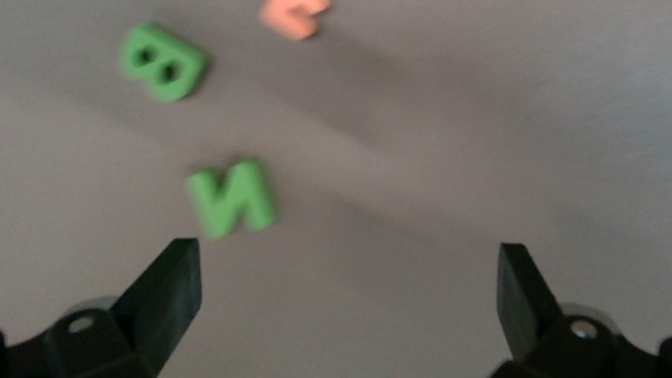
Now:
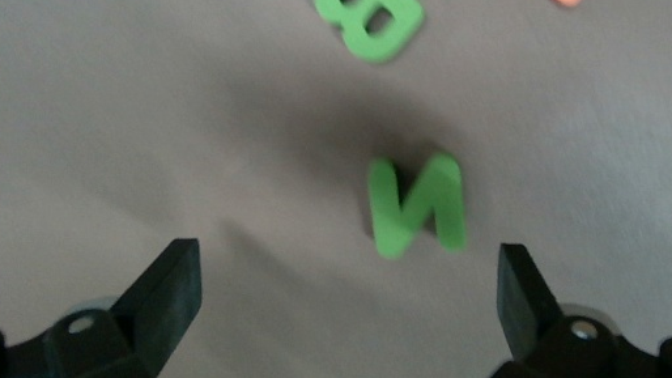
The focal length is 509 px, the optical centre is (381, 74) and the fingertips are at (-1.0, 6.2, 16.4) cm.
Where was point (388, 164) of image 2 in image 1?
[205, 170]
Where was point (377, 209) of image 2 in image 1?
[199, 204]
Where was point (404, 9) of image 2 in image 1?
[189, 59]
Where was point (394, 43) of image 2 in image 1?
[186, 85]
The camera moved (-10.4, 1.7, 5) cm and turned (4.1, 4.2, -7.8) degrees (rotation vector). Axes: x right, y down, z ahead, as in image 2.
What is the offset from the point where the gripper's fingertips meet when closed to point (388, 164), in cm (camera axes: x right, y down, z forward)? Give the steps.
In image 1: (205, 170)
Lens distortion: small
Without the rotation = (205, 170) rotated by (-4.1, -4.2, 7.8) degrees = (145, 183)
Disparity in x = 145 − 388 = -243 px
Pixels from centre = 145 − 381 = -236 px
Depth = (focal length × move right − pixels from centre × move ahead) / disparity = (509 × (-10.4) − (-236) × 5) / (-243) = (-5293.6 − (-1180)) / (-243) = -4113.6 / (-243) = 16.9 cm
Right of the camera = (x − centre x) × depth / focal length = (388 − 381) × 16.9 / 509 = 0.2 cm
Down from the camera = (y − centre y) × depth / focal length = (164 − 74) × 16.9 / 509 = 3.0 cm
From the fingertips = (right, down, depth) − fingertips = (0.2, 3.0, 16.9) − (-1.0, 6.2, 16.4) = (1.2, -3.2, 0.5) cm
Between the fingers? no
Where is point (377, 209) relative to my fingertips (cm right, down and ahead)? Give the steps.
In image 1: (199, 204)
Lens distortion: small
Without the rotation = (199, 204) rotated by (-4.1, -4.2, 7.8) degrees = (132, 218)
Disparity in x = 132 − 377 = -245 px
Pixels from centre = 132 − 381 = -249 px
Depth = (focal length × move right − pixels from centre × move ahead) / disparity = (509 × (-10.4) − (-249) × 5) / (-245) = (-5293.6 − (-1245)) / (-245) = -4048.6 / (-245) = 16.5 cm
Right of the camera = (x − centre x) × depth / focal length = (377 − 381) × 16.5 / 509 = -0.1 cm
Down from the camera = (y − centre y) × depth / focal length = (209 − 74) × 16.5 / 509 = 4.4 cm
From the fingertips = (right, down, depth) − fingertips = (-0.1, 4.4, 16.5) − (-1.0, 6.2, 16.4) = (0.9, -1.8, 0.1) cm
Between the fingers? no
